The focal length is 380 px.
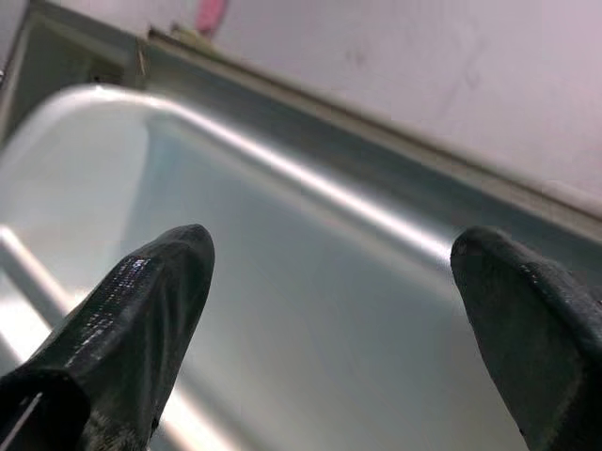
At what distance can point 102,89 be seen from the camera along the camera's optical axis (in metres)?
0.204

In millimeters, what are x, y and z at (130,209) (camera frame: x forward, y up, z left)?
(230, 6, 102)

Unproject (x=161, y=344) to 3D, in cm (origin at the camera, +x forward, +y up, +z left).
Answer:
(7.0, -2.3, 2.6)

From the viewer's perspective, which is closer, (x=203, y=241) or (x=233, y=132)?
(x=203, y=241)

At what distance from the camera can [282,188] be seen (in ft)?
0.652

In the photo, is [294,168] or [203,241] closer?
[203,241]

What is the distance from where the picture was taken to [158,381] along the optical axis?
0.231ft

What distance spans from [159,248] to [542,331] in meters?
0.073

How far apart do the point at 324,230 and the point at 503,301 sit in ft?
0.372

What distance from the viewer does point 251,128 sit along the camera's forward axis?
217 mm

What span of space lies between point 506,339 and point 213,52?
9.14 inches

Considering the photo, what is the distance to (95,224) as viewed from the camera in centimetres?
21.7

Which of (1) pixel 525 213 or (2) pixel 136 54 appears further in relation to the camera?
(2) pixel 136 54

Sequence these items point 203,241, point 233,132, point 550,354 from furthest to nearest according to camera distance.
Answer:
1. point 233,132
2. point 203,241
3. point 550,354

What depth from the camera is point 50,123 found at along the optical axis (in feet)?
0.629

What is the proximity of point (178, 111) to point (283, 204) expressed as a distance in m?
0.091

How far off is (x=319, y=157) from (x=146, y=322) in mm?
147

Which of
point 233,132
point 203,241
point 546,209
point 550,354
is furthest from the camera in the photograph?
point 233,132

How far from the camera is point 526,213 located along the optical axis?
6.06 inches

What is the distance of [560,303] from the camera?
62mm

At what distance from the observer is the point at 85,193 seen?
209 millimetres

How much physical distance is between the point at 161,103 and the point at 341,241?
136 millimetres

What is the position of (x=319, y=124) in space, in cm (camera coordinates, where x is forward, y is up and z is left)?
(20.0, 5.0, -1.0)
